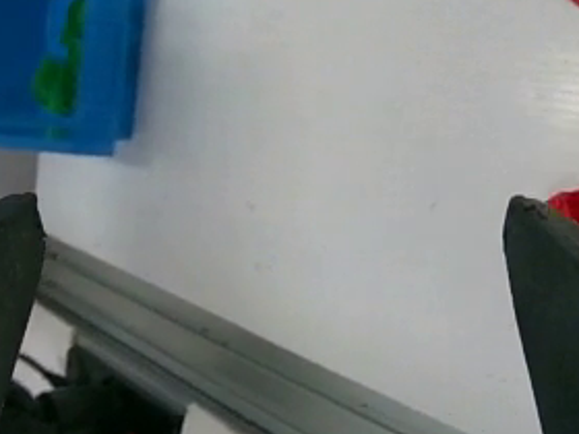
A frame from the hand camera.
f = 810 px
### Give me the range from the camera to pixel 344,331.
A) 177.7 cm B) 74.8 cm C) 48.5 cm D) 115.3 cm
C)

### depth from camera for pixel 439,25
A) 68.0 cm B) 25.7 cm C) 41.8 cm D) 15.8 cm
C)

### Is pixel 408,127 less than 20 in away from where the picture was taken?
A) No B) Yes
B)

